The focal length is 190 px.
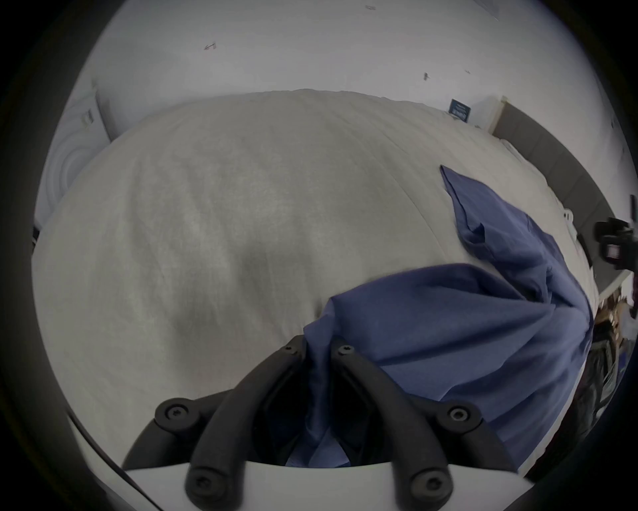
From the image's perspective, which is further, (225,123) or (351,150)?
(225,123)

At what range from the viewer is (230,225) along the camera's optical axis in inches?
5.70

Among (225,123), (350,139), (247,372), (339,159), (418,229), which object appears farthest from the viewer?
(225,123)

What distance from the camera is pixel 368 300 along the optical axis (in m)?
0.123

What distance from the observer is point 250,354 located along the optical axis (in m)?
0.099

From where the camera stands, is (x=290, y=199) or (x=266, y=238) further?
(x=290, y=199)

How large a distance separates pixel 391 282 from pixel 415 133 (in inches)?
14.80

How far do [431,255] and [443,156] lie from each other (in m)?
0.259

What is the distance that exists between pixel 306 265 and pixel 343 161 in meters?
0.147

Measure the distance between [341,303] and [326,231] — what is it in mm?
59

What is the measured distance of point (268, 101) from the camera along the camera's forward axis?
1.271 feet

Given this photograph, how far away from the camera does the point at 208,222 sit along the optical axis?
0.145 metres

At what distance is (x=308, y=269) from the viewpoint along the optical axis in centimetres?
13.1

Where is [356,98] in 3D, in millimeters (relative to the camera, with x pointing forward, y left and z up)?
(495, -129, 545)

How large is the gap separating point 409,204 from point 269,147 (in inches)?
7.36

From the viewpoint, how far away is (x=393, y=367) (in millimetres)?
112

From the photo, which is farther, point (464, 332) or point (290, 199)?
point (290, 199)

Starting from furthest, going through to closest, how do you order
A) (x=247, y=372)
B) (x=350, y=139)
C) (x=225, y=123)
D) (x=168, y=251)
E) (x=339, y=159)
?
(x=225, y=123) > (x=350, y=139) > (x=339, y=159) > (x=168, y=251) > (x=247, y=372)

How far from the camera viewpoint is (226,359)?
0.313ft

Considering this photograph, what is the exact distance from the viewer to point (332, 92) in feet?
1.783

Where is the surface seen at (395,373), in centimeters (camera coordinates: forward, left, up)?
(10.8, -5.3, -8.2)

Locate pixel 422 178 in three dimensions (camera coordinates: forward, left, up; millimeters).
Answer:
(211, -136, 102)

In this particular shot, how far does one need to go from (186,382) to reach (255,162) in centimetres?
22.0
